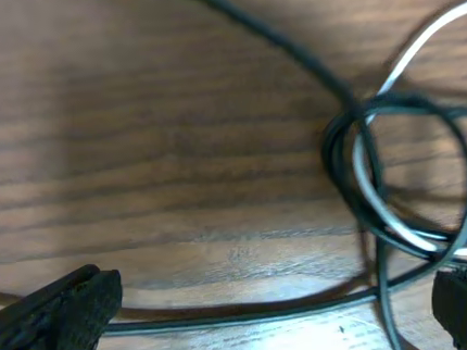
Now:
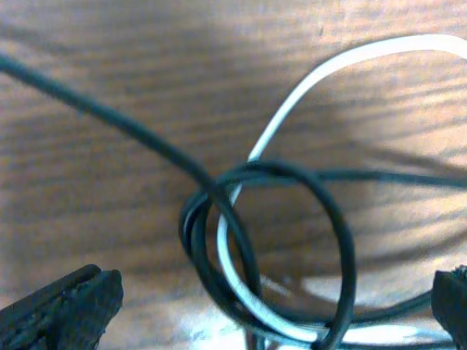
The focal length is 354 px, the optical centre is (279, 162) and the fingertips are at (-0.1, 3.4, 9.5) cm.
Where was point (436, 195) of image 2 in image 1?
out of view
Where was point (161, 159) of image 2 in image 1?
[310, 79]
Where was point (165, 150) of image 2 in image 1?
[317, 71]
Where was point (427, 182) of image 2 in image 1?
out of view
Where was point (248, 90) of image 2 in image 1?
[380, 23]
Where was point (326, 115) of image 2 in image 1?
[450, 51]
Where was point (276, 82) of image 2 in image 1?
[407, 17]
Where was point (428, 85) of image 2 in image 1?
out of view
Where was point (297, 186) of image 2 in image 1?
[428, 117]
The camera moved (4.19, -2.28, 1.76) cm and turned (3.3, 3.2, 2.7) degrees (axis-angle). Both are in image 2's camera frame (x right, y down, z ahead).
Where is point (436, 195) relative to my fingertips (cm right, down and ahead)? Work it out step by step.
In image 1: out of view, so can't triangulate
Estimated depth ≈ 14.0 cm
Right of the camera = (x - centre x) * depth / focal length = (436 - 279) * 14.0 / 354 = 6.2 cm
Down from the camera = (y - centre y) * depth / focal length = (195 - 162) * 14.0 / 354 = 1.3 cm
Offset = (right, down, depth) - fingertips = (6.2, 1.3, 14.0) - (-0.1, 3.4, 9.5) = (6.3, -2.1, 4.5) cm
Is that point where the fingertips would close? no
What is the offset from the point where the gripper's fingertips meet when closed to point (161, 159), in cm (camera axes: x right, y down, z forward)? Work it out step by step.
In image 1: (310, 79)
Lens distortion: small
Corrected for the turn = (310, 79) rotated by (-3.3, -3.2, -2.7) degrees = (287, 100)
Shift in x = 287 - 161 = 126 px
Pixels from centre = 287 - 279 = 8 px
Depth = (focal length * move right - pixels from centre * move ahead) / shift = (354 * 4.19 - 8 * 1.76) / 126 = (1483.26 - 14.08) / 126 = 1469.18 / 126 = 11.7 cm
Right of the camera = (x - centre x) * depth / focal length = (161 - 279) * 11.7 / 354 = -3.9 cm
Down from the camera = (y - centre y) * depth / focal length = (159 - 162) * 11.7 / 354 = -0.1 cm
Offset = (right, down, depth) - fingertips = (-3.9, -0.1, 11.7) - (-0.1, 3.4, 9.5) = (-3.8, -3.5, 2.2) cm
Is that point where the fingertips would close? no
